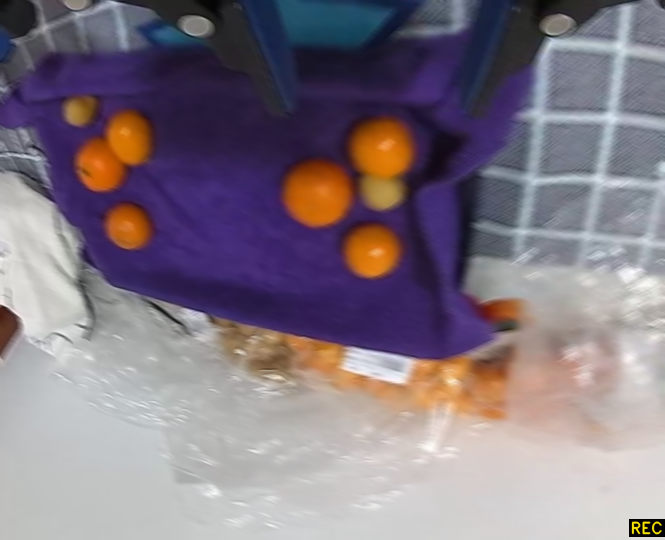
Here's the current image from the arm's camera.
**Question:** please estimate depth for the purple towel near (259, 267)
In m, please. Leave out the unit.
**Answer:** 0.342

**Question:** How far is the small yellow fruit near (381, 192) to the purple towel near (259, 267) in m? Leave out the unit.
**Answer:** 0.148

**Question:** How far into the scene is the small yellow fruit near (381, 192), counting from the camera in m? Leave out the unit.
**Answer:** 0.228

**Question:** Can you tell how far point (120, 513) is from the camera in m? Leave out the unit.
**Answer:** 0.387

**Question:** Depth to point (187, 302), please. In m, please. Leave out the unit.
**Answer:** 0.364

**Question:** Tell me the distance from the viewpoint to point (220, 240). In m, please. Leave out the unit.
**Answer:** 0.333

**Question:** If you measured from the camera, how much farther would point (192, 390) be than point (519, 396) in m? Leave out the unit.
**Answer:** 0.106

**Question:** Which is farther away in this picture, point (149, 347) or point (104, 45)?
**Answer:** point (149, 347)

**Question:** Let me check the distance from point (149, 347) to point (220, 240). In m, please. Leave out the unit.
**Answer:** 0.202

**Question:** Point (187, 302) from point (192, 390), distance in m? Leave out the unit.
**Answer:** 0.104

